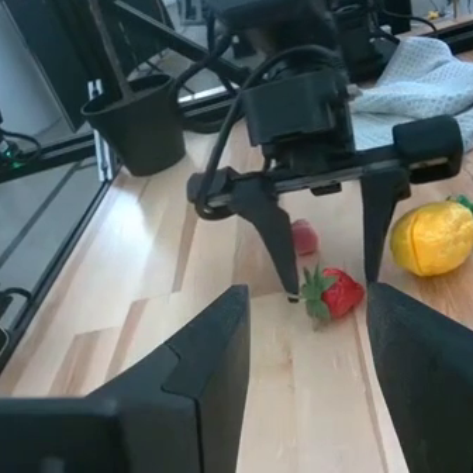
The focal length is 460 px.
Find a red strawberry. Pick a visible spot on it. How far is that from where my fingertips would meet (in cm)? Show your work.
Where the fingertips would meet: at (310, 301), depth ≈ 10.9 cm
Red strawberry: at (331, 290), depth ≈ 29.5 cm
Forward = object depth − fingertip depth = 29.5 − 10.9 = 18.6 cm
Right of the fingertips ≈ 3.1 cm
Down from the fingertips ≈ 2.5 cm
Total distance = √(forward² + right² + down²) = √(18.6² + 3.1² + 2.5²) = 19.0 cm
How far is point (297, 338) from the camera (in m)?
0.298
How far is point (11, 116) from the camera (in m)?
3.619
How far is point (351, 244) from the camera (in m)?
0.361
